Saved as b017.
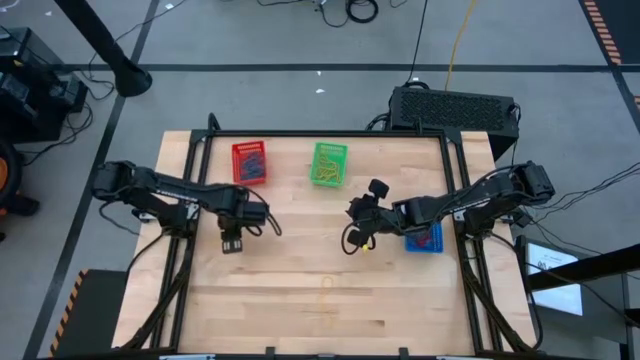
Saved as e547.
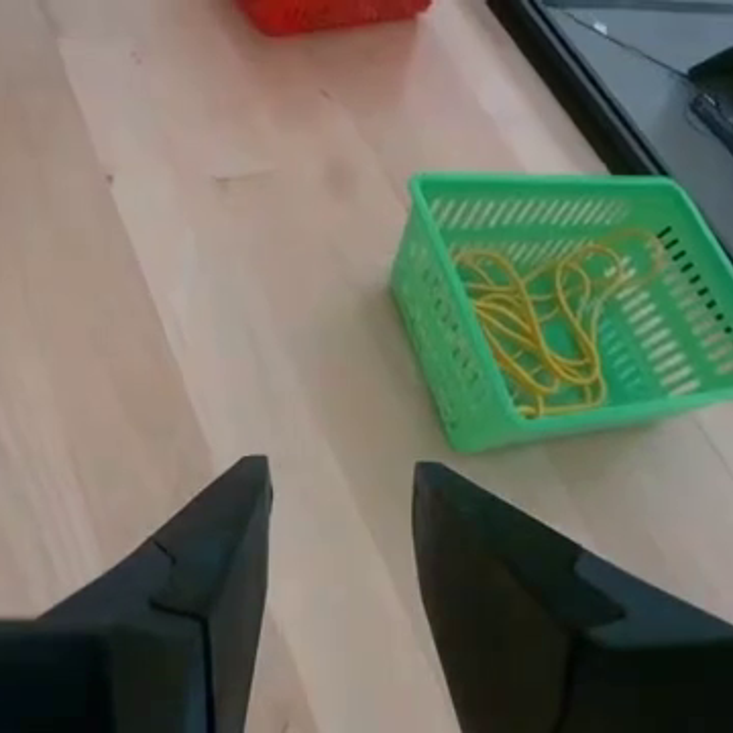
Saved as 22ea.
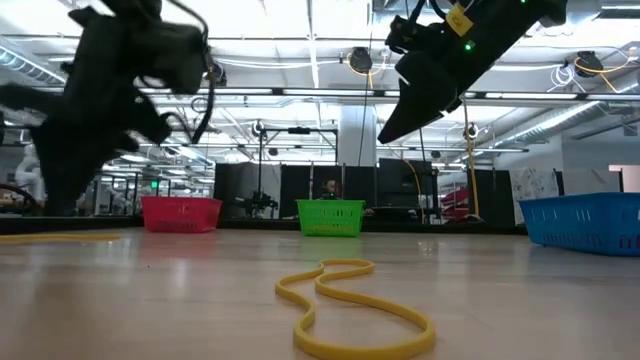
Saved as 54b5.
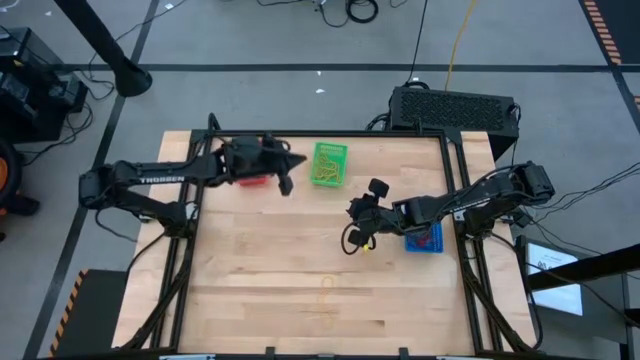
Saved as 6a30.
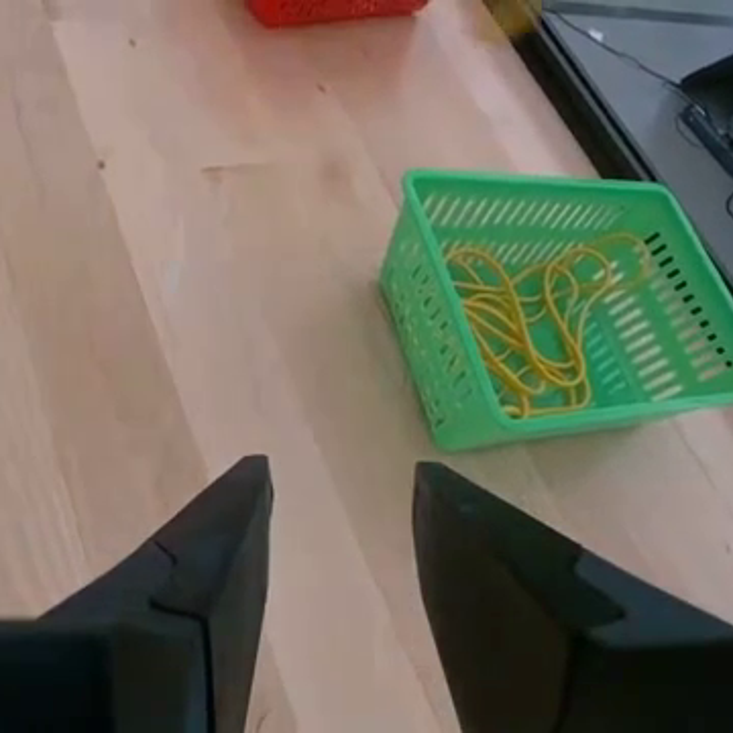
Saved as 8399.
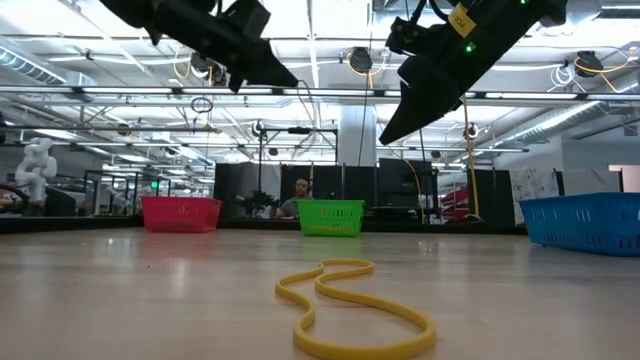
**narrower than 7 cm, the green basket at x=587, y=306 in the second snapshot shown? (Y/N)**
N

